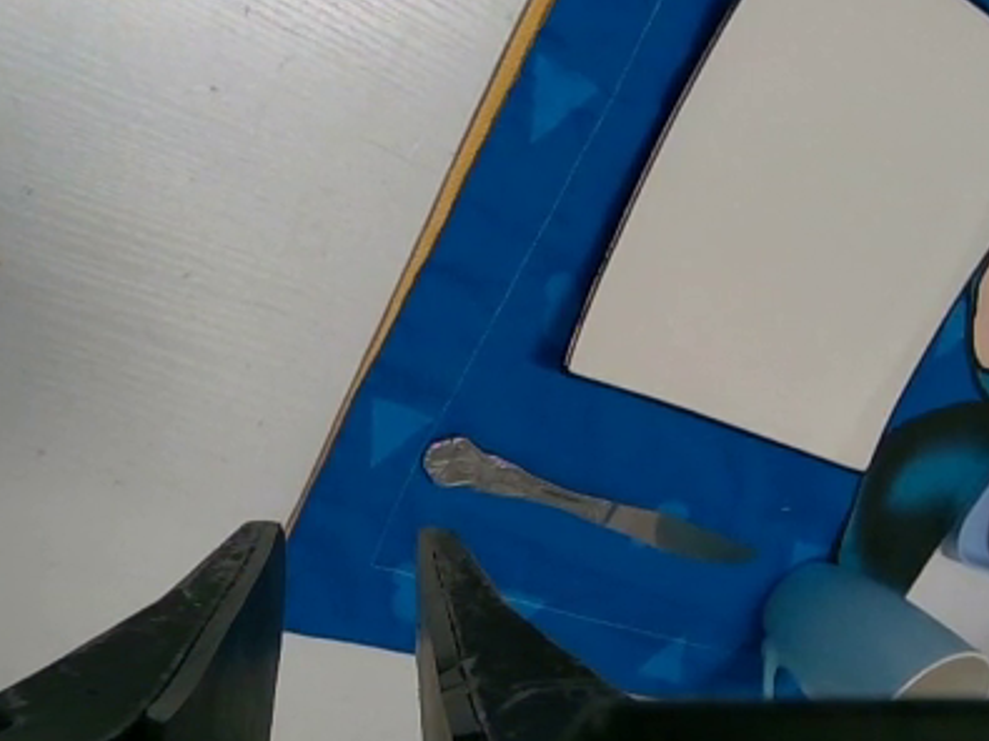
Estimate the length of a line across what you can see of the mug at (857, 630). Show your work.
True span ≈ 9.7 cm
Endpoints: (764, 630), (950, 630)
Span in pixels = 950 - 764 = 186 px
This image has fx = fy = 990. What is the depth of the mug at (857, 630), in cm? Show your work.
Depth = focal length * true span / span in pixels = 990 * 9.7 / 186 = 51.6 cm
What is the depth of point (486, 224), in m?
0.408
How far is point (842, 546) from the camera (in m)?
0.583
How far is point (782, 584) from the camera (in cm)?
58.0
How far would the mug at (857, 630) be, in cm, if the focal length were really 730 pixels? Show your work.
Depth = focal length * true span / span in pixels = 730 * 9.7 / 186 = 38.1 cm
